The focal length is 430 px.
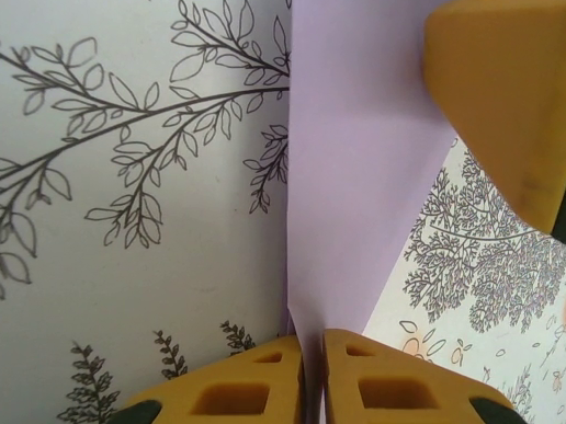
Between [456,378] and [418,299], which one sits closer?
[456,378]

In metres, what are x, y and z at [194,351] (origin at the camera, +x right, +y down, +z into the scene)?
(-0.016, 0.025, 0.080)

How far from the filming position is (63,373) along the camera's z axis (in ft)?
0.219

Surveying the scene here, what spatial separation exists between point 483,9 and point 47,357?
8.1cm

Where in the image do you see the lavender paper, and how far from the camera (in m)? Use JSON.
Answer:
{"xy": [370, 103], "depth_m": 0.085}

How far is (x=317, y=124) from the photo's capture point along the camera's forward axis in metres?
0.081

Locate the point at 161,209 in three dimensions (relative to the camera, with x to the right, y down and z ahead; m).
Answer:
(-0.020, 0.000, 0.072)

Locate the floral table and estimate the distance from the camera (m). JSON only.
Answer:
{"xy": [102, 148], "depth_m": 0.064}

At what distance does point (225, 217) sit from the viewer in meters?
0.079

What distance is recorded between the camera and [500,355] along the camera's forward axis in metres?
0.165

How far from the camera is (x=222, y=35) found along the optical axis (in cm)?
7.3

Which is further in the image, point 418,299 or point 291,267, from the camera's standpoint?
point 418,299

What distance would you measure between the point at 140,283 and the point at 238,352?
0.026 metres

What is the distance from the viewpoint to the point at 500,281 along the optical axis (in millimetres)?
155

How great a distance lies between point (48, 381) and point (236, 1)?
6.7cm

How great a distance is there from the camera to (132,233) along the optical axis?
0.228 ft

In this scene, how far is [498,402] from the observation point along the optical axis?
0.062 m

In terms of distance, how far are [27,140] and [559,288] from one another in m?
0.218

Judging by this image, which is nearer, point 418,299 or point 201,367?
point 201,367
